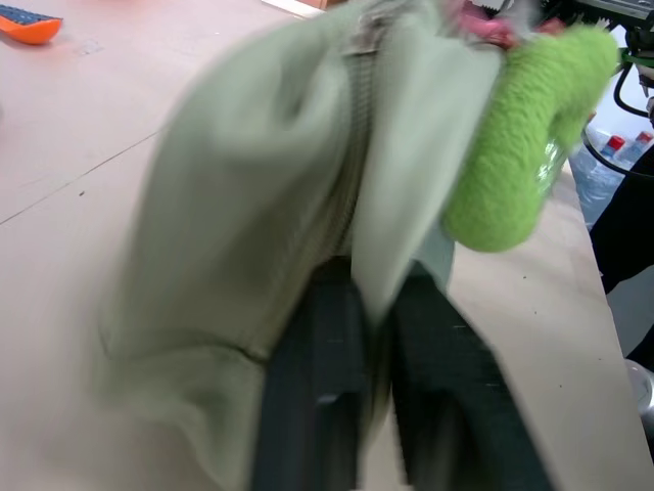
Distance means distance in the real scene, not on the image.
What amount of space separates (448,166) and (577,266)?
0.33m

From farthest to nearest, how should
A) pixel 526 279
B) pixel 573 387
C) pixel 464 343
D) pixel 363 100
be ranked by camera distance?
pixel 526 279 > pixel 573 387 > pixel 363 100 > pixel 464 343

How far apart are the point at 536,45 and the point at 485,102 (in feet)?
0.08

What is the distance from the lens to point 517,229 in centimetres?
9.0

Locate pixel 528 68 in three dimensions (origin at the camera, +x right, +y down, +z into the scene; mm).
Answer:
(45, -40, 91)

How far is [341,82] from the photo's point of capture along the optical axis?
0.09 metres

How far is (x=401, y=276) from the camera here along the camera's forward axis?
0.238 ft

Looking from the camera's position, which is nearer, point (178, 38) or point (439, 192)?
point (439, 192)

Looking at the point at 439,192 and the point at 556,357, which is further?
the point at 556,357

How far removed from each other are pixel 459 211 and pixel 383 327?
35mm

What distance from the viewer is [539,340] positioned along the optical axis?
0.27m

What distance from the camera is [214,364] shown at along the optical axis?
10.7 centimetres

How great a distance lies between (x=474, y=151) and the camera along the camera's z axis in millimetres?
89

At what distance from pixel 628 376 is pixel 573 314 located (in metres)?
0.05

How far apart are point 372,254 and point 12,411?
17.2cm

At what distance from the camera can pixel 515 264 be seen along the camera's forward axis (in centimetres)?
32.0

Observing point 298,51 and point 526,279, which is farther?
point 526,279

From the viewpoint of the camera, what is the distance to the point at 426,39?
0.09 meters

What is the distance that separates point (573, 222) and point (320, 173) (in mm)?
401

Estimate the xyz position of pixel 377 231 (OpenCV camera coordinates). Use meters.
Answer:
(0.009, -0.002, 0.074)

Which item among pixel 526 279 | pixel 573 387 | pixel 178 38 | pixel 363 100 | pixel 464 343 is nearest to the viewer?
pixel 464 343

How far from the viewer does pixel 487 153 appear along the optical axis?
8.8 centimetres

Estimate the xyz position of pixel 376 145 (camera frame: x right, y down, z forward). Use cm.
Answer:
(0.9, -1.9, 7.9)
